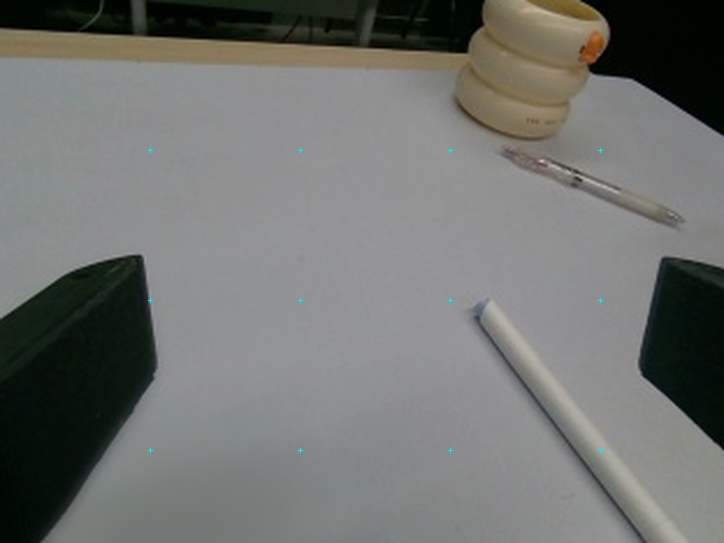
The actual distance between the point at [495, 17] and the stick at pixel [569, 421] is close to 31.3 cm.
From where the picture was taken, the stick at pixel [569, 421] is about 21.9 cm away.
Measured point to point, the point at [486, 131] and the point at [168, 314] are 31.7 cm apart.
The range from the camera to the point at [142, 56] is 41.4 cm.
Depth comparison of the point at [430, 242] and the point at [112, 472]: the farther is the point at [430, 242].
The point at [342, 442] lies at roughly 19.4 cm from the camera.
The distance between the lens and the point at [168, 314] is 21.8 cm.
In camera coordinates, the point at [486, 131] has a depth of 43.0 cm.
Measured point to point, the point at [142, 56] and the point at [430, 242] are 29.8 cm apart.
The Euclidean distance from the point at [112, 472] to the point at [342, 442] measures 8.0 cm.
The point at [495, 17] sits 38.7 cm from the camera.
